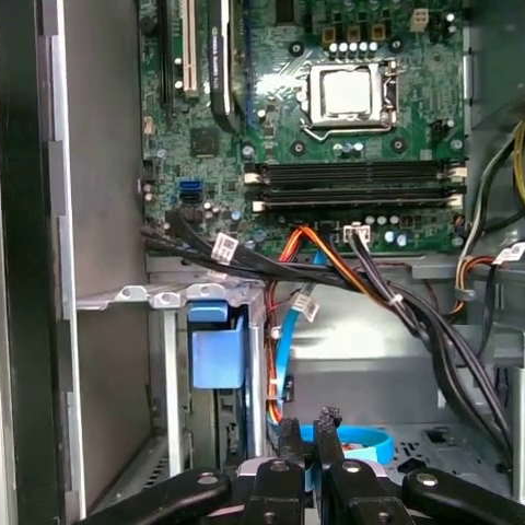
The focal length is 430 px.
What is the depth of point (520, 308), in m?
0.246
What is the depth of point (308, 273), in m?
0.272
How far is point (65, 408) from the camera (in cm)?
18.6
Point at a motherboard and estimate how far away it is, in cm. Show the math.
Location: (294, 112)
Edge pixels: (143, 127), (464, 127)
Size in pixels = 464 - 143 = 321 px
Physical size ≈ 24.1 cm
Distance = focal length · physical size / size in pixels = 430 · 24.1 / 321 = 32.3 cm
